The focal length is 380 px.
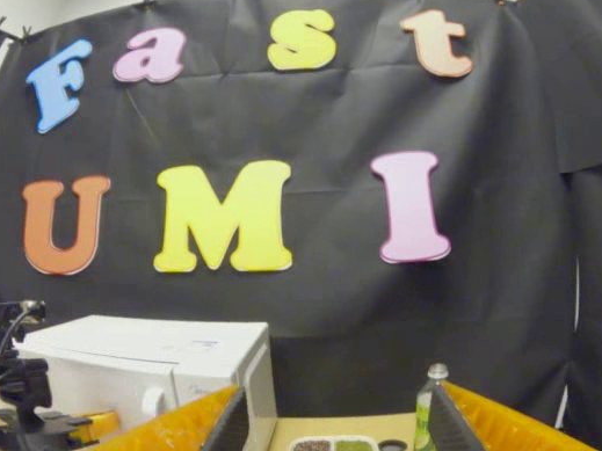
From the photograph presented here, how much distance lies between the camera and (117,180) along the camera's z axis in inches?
35.91

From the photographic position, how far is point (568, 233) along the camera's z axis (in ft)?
2.608

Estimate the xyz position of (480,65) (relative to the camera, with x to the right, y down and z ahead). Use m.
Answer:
(0.503, -0.530, 0.883)

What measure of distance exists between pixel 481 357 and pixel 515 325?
127 millimetres

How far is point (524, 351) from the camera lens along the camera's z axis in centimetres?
77.5

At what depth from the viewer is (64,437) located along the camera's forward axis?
250mm

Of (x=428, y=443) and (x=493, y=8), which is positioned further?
(x=493, y=8)

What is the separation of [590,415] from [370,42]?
1296 millimetres

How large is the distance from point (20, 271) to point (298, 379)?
87.3 cm

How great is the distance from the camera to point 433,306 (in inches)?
32.25

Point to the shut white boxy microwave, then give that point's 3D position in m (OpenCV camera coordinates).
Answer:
(160, 377), at (-0.177, 0.210, 0.402)

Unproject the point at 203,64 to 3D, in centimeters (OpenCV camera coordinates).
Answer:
(-28.3, -52.6, 95.1)

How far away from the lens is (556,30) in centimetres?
73.6

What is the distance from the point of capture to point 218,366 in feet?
1.438

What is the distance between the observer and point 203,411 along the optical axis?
0.122 meters

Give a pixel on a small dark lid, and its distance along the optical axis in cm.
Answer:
(393, 446), 53.8 cm

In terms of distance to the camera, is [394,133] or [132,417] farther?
[394,133]

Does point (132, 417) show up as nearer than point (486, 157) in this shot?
Yes

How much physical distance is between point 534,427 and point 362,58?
3.397 ft
